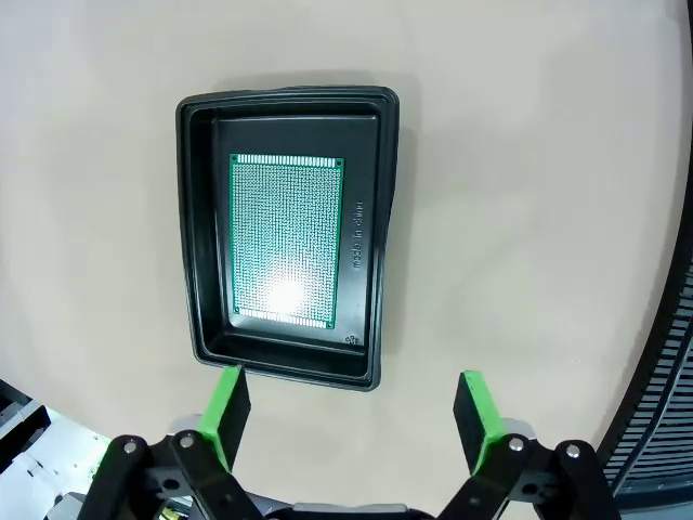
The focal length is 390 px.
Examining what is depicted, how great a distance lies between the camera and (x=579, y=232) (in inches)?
8.72

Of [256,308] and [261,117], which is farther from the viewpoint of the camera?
[256,308]

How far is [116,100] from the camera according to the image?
254 mm

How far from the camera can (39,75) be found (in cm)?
26.0

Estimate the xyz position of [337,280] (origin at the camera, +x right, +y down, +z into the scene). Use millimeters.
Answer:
(-6, 7, 265)

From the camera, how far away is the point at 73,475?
0.519 m

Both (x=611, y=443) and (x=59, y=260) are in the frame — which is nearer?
(x=611, y=443)

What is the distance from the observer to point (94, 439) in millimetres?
590

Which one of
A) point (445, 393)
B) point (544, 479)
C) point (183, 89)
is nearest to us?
point (544, 479)

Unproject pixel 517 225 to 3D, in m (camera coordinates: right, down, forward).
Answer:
(0.109, -0.028, 0.230)

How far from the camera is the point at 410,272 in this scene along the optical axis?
0.253 metres

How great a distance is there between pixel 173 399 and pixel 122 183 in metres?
0.206

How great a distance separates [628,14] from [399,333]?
28.3cm

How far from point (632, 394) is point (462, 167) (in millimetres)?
225

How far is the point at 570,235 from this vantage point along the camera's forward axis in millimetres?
224

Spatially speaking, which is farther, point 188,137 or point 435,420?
point 435,420

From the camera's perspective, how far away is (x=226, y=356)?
0.895 feet

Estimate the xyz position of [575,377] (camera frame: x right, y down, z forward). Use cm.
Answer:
(17.5, 8.2, 25.2)

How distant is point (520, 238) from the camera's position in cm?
23.2

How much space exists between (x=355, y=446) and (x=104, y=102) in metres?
0.362

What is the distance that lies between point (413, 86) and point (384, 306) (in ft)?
0.478

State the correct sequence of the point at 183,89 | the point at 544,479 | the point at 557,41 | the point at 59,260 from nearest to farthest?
1. the point at 544,479
2. the point at 557,41
3. the point at 183,89
4. the point at 59,260

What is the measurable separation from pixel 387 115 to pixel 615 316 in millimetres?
212
